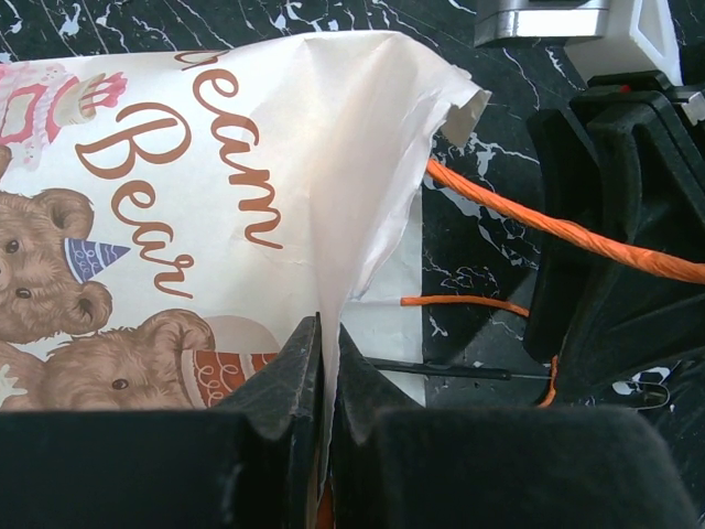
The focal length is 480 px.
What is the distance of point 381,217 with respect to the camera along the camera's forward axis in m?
0.126

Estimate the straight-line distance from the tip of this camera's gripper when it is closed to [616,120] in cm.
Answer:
11.9

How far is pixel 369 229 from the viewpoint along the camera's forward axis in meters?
0.128

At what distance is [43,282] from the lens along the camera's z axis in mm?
176

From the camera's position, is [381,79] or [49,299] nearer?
[381,79]

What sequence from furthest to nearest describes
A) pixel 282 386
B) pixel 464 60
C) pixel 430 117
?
pixel 464 60, pixel 430 117, pixel 282 386

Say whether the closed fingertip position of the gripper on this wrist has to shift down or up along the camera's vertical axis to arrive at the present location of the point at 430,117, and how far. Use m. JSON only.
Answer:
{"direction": "up", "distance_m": 0.059}

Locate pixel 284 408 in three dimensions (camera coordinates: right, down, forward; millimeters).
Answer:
(-11, 24, 78)

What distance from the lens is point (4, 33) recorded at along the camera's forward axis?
0.265 m

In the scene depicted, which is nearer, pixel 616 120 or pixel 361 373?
pixel 361 373

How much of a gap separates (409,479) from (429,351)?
0.270 meters

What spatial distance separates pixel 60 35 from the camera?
10.69 inches

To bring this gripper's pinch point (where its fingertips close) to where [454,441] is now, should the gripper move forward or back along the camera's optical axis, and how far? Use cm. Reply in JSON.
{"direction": "back", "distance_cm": 11.7}

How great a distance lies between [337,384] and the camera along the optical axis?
0.091 meters

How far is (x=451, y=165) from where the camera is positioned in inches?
12.24

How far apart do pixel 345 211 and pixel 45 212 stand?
0.122 meters

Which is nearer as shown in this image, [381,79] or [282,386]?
[282,386]

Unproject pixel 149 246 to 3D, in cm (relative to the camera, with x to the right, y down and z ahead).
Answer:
(-7.4, -0.7, 17.0)

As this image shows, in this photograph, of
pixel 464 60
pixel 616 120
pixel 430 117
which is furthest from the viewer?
pixel 464 60

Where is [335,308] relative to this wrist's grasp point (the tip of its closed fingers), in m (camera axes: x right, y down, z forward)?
(0.005, -0.008, -0.020)

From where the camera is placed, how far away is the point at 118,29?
0.279 meters

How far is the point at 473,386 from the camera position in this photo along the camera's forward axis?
0.297 meters

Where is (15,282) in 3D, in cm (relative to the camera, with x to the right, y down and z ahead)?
(-13.0, 0.7, 17.7)

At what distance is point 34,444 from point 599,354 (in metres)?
0.207

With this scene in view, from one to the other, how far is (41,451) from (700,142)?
19.8cm

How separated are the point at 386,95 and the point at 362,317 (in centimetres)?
17.0

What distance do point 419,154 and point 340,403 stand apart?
0.234ft
